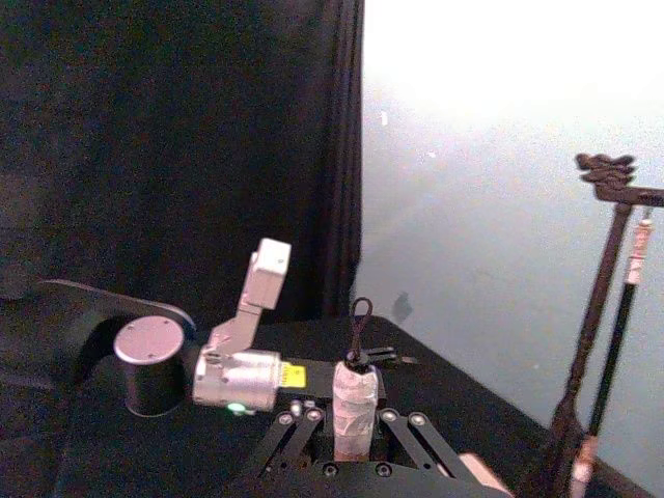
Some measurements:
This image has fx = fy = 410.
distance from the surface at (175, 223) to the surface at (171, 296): 6.3 inches
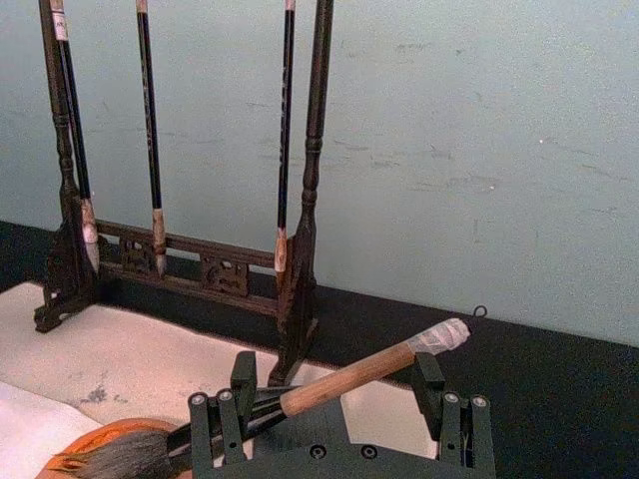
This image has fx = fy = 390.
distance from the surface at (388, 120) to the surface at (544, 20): 6.5 inches
